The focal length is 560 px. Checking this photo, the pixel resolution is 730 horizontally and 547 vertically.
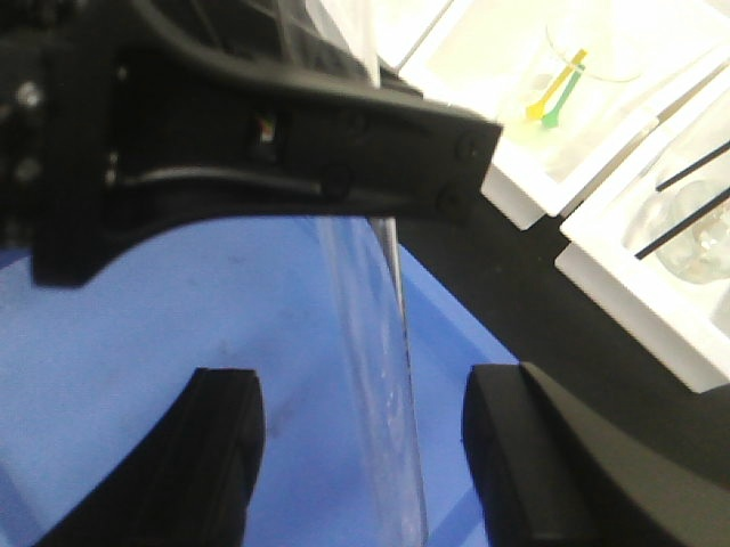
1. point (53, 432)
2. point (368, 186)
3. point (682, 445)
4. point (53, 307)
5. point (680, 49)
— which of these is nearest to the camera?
point (368, 186)

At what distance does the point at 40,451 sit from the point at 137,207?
10.13 inches

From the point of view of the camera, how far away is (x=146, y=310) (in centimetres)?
34.5

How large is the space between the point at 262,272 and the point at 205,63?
303 mm

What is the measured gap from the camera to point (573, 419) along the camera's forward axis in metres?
0.086

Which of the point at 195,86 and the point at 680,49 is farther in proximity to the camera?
the point at 680,49

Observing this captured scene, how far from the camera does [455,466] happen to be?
1.110 feet

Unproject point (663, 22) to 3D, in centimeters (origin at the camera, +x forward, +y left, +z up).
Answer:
(46.5, -24.5, 19.3)

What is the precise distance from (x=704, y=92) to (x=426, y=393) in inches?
12.06

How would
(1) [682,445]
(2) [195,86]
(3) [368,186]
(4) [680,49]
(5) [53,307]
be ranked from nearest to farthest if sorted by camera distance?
(2) [195,86]
(3) [368,186]
(5) [53,307]
(1) [682,445]
(4) [680,49]

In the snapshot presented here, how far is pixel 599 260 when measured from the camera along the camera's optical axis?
0.367 m

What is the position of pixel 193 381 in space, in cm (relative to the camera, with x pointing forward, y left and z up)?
(10.4, 3.1, -2.3)

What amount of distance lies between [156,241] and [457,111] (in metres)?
0.305

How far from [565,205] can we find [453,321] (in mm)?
111

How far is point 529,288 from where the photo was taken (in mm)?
426

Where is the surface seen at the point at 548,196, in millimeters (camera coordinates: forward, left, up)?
(379, -123, 41)

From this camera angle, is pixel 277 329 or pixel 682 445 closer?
pixel 277 329

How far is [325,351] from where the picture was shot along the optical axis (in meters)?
0.360

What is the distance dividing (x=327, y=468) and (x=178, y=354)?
0.359 feet

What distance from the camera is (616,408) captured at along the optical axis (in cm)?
39.0

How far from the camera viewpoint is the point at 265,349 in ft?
1.150

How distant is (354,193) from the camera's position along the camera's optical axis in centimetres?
10.9

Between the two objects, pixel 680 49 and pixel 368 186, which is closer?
pixel 368 186
